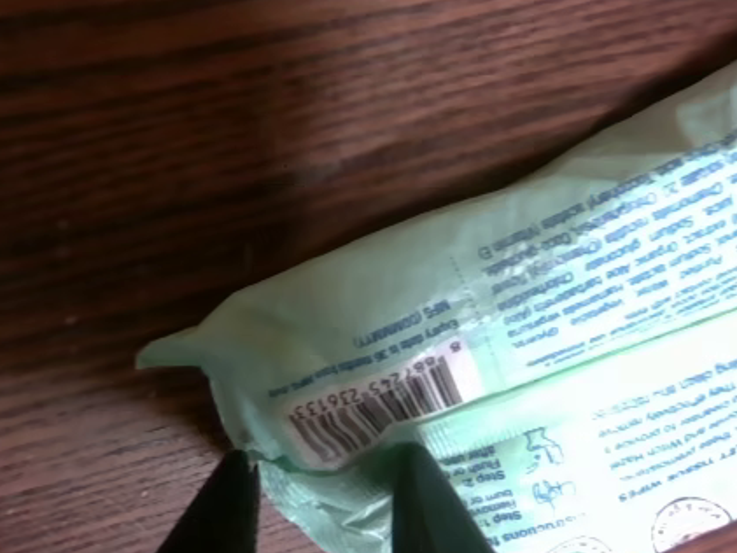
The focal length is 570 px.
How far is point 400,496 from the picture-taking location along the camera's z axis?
0.266 feet

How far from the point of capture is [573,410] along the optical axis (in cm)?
9.0

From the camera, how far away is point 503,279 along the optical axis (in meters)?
0.079

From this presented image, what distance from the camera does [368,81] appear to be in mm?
78

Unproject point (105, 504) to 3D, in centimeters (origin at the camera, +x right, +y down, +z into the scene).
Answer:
(-4.6, 4.0, 9.6)

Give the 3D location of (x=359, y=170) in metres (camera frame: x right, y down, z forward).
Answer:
(-0.001, -0.015, 0.083)

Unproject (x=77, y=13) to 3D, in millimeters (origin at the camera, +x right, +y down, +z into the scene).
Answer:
(-34, -31, 64)

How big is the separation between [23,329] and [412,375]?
57 millimetres

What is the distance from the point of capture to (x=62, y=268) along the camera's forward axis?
7.6 cm

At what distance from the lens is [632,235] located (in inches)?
3.15

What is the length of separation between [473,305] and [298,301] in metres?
0.024

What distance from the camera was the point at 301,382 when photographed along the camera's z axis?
7.8 cm

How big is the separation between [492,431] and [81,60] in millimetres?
77

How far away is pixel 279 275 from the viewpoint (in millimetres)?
81

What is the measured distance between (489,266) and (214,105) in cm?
4.2

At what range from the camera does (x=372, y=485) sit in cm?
8.8

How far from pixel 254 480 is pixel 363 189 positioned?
0.146ft
